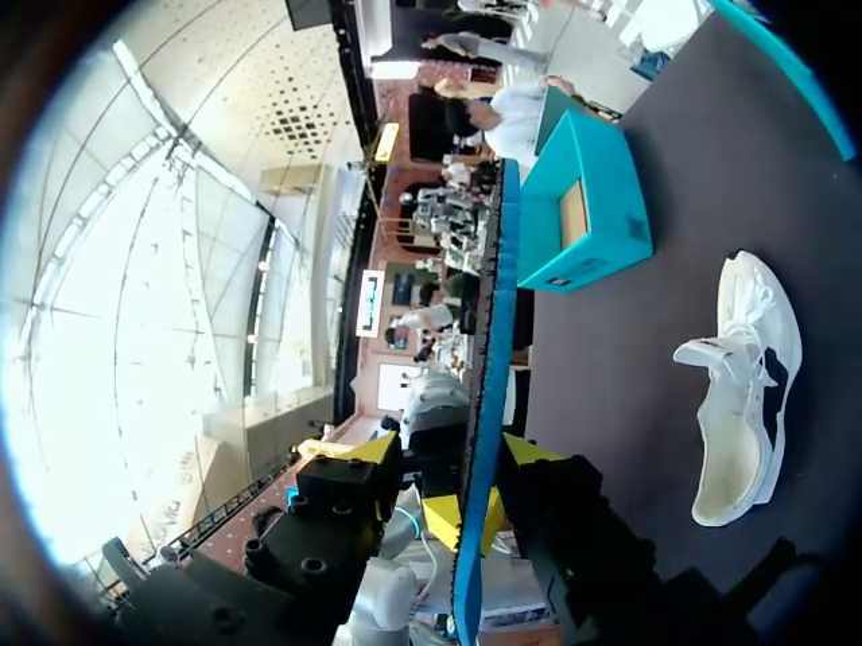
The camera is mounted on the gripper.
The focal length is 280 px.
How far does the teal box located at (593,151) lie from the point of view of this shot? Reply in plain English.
Around 38.6 cm.
